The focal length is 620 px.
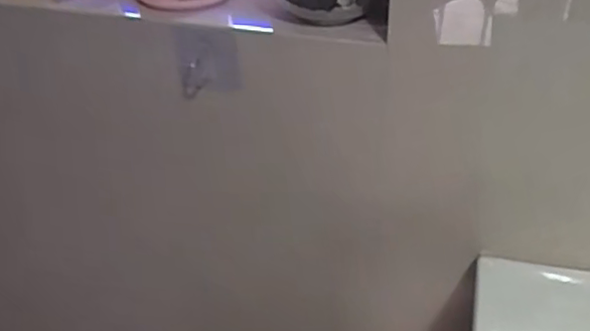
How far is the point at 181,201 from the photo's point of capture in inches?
34.74

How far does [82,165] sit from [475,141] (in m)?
0.524

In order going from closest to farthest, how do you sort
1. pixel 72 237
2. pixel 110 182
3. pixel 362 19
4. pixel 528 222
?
pixel 362 19
pixel 528 222
pixel 110 182
pixel 72 237

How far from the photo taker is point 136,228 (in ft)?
3.101

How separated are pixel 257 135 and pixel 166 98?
0.107 m

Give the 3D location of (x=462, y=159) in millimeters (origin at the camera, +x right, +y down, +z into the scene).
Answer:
(194, -7, 706)

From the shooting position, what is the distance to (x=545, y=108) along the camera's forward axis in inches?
25.38

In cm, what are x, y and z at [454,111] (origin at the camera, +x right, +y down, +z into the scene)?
(17.7, -6.1, 67.7)

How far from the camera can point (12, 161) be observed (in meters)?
0.902

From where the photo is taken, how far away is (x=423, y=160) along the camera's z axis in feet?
2.363

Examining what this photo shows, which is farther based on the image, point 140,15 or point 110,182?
point 110,182

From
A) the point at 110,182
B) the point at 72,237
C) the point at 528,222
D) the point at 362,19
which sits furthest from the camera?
the point at 72,237

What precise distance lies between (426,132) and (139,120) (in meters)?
0.339

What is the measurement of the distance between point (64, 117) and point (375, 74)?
1.329 feet

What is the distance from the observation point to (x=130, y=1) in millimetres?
696

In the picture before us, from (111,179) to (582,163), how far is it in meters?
0.607

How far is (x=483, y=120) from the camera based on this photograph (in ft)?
2.209

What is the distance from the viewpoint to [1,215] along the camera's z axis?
0.977 m

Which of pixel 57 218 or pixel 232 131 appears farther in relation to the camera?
pixel 57 218

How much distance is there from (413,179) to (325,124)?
13.7cm

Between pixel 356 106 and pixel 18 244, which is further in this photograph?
pixel 18 244

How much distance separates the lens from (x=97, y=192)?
2.991ft

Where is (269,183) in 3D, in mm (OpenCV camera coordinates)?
(-32, 23, 814)
